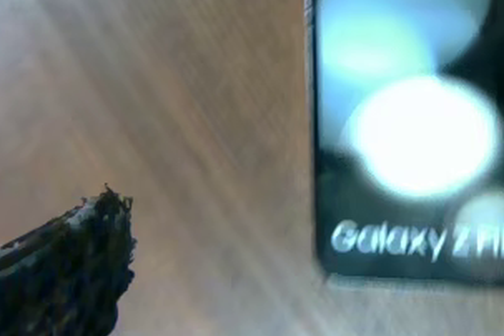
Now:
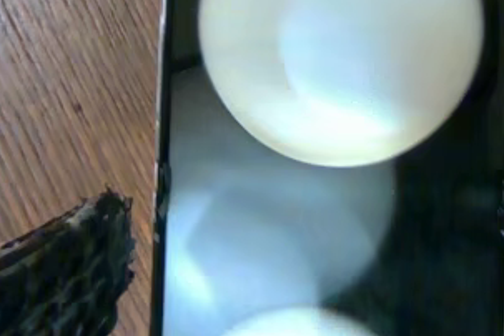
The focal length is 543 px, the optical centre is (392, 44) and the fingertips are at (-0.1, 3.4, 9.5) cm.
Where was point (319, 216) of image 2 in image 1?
[433, 5]
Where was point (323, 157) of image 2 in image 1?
out of view
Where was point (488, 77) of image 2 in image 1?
out of view
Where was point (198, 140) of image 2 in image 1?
out of view
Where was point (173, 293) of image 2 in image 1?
[326, 77]
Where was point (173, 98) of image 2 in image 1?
out of view
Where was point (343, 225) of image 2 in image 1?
[452, 11]
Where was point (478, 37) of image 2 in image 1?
out of view
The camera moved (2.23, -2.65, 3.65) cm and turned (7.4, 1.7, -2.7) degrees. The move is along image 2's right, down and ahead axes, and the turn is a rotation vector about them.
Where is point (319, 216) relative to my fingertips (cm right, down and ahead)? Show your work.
In image 1: (433, 5)
Lens distortion: small
Without the rotation = (433, 5) rotated by (-7.4, -1.7, 2.7) degrees = (417, 77)
Parallax in y = 77 - 216 = -139 px
Pixels from centre = 77 - 44 = 33 px
Depth = (focal length * move down - pixels from centre * move ahead) / parallax = (543 * (-2.65) - 33 * 3.65) / (-139) = (-1438.95 - 120.45) / (-139) = -1559.4 / (-139) = 11.2 cm
Right of the camera = (x - centre x) * depth / focal length = (319 - 392) * 11.2 / 543 = -1.5 cm
Down from the camera = (y - centre y) * depth / focal length = (216 - 44) * 11.2 / 543 = 3.5 cm
Offset = (right, down, depth) - fingertips = (-1.5, 3.5, 11.2) - (-0.1, 3.4, 9.5) = (-1.4, 0.1, 1.7) cm
Between the fingers? maybe
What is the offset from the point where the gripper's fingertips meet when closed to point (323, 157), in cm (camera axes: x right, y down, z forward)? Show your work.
In image 1: out of view, so can't triangulate
Depth: about 11.1 cm
Right of the camera = (x - centre x) * depth / focal length = (323 - 392) * 11.1 / 543 = -1.4 cm
Down from the camera = (y - centre y) * depth / focal length = (157 - 44) * 11.1 / 543 = 2.3 cm
Offset = (right, down, depth) - fingertips = (-1.4, 2.3, 11.1) - (-0.1, 3.4, 9.5) = (-1.3, -1.1, 1.6) cm
Between the fingers? no
